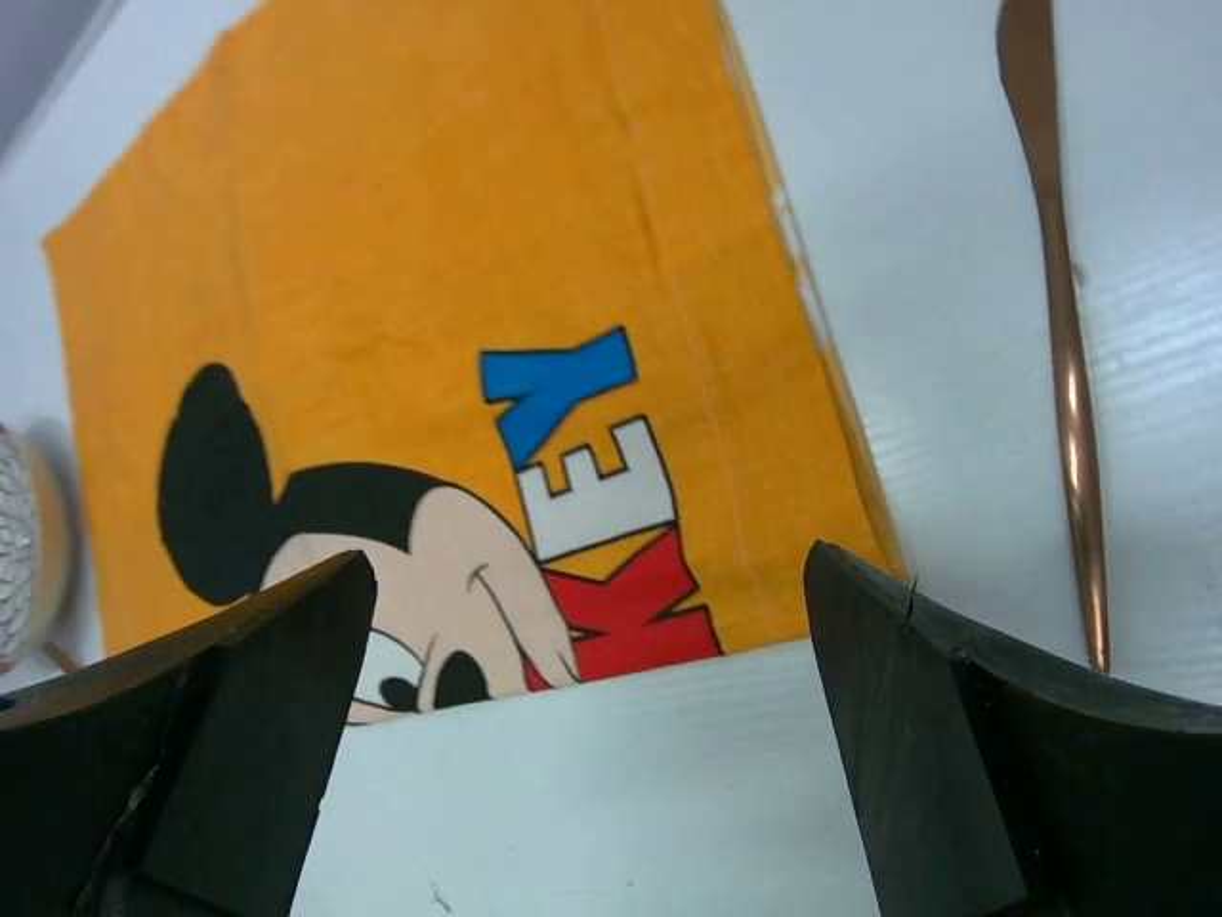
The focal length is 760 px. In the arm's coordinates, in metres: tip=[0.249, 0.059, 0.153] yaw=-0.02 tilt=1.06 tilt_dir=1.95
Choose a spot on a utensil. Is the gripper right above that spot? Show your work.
Utensil: at (1060, 365)
Where the gripper would land: (824, 537)
Offset right in the image ≈ 0.073 m
Offset up in the image ≈ 0.050 m
Image right, in the arm's axes = (cos(yaw), sin(yaw)) = (cos(-0.02), sin(-0.02)) = (1.000, -0.020)
Image up, in the arm's axes = (-sin(yaw), cos(yaw)) = (0.020, 1.000)
Move = offset right × image right + offset up × image up = 0.073 × (1.000, -0.020) + 0.050 × (0.020, 1.000) = (0.074, 0.049) m
Target = tip + move = (0.249, 0.059) + (0.074, 0.049) = (0.323, 0.108) m
Distance to move = √(0.074² + 0.049²) = 0.089 m
Lined up (within 0.02 m)? 0.089 ≥ 0.02, so no
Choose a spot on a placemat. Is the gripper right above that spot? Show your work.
Placemat: at (480, 287)
Where the gripper would land: (824, 537)
Offset right in the image ≈ -0.151 m
Offset up in the image ≈ 0.112 m
Image right, in the arm's axes = (cos(yaw), sin(yaw)) = (cos(-0.02), sin(-0.02)) = (1.000, -0.020)
Image up, in the arm's axes = (-sin(yaw), cos(yaw)) = (0.020, 1.000)
Move = offset right × image right + offset up × image up = -0.151 × (1.000, -0.020) + 0.112 × (0.020, 1.000) = (-0.149, 0.115) m
Target = tip + move = (0.249, 0.059) + (-0.149, 0.115) = (0.100, 0.174) m
Distance to move = √((-0.149)² + 0.115²) = 0.188 m
Lined up (within 0.02 m)? 0.188 ≥ 0.02, so no
